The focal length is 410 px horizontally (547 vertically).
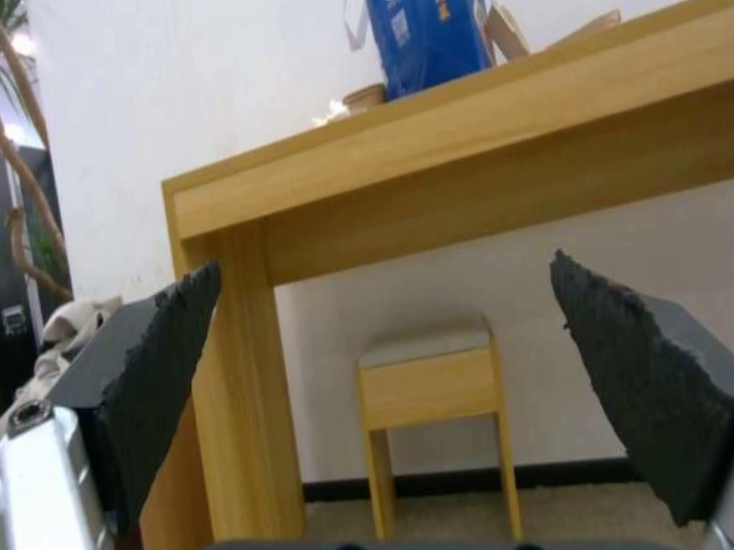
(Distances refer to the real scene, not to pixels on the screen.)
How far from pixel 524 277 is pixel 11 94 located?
102.29 inches

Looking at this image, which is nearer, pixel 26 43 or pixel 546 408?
pixel 546 408

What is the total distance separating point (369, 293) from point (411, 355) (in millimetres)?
318

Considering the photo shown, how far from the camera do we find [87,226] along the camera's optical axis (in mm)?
1510

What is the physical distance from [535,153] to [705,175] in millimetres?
364

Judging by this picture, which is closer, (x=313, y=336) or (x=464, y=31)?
(x=464, y=31)

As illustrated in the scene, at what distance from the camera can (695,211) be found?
3.342 ft

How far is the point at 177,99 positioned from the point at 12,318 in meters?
1.460

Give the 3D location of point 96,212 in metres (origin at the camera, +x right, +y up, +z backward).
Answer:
(-1.015, 0.176, -1.493)

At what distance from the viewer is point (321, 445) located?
130.4cm

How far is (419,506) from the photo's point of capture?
117.3 centimetres

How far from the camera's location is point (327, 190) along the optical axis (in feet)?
2.576

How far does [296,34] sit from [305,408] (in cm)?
88.4

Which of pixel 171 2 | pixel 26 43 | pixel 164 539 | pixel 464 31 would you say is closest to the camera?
pixel 464 31

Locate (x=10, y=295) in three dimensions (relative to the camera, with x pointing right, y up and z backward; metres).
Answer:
(-1.819, -0.079, -2.012)

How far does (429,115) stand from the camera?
736mm

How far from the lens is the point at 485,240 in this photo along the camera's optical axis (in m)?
1.149

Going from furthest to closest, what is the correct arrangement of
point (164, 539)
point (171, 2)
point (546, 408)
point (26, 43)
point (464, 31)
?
point (26, 43) > point (171, 2) > point (546, 408) > point (164, 539) > point (464, 31)

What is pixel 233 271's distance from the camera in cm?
102.6

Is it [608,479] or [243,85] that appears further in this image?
[243,85]

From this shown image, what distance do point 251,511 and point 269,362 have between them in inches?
11.76

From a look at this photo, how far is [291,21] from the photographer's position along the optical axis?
1252 millimetres

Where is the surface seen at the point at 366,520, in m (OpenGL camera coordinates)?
(-0.003, -0.536, -1.182)
